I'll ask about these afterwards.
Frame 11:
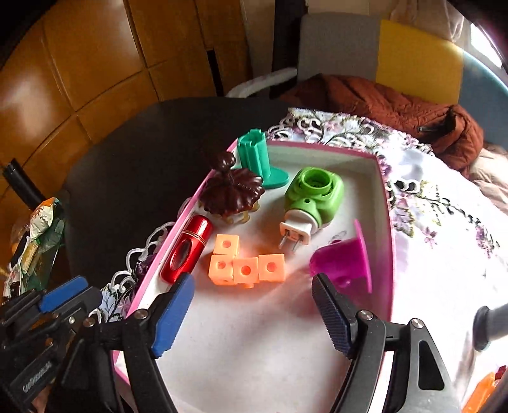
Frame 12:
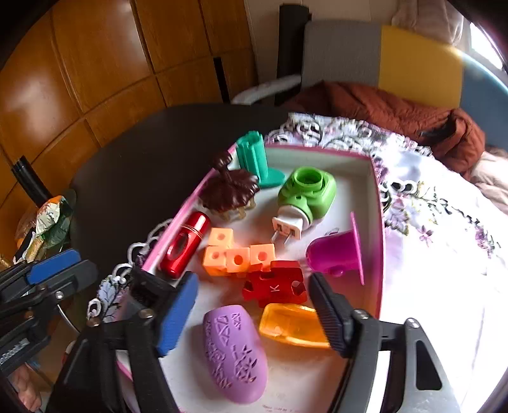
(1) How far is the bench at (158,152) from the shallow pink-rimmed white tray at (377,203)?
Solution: 0.409 m.
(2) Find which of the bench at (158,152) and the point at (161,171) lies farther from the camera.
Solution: The bench at (158,152).
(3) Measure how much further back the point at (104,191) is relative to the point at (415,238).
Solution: 0.167 m.
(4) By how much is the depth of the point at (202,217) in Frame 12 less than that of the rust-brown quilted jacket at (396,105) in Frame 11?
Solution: 0.225 m.
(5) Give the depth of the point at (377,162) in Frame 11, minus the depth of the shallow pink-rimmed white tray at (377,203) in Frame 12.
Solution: 0.025 m.
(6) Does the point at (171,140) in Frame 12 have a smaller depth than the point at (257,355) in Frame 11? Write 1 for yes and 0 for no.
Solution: 0
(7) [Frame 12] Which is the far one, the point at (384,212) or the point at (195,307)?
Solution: The point at (384,212).
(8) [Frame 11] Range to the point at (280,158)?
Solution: 0.240 m.
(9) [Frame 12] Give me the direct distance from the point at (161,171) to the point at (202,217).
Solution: 0.190 m.
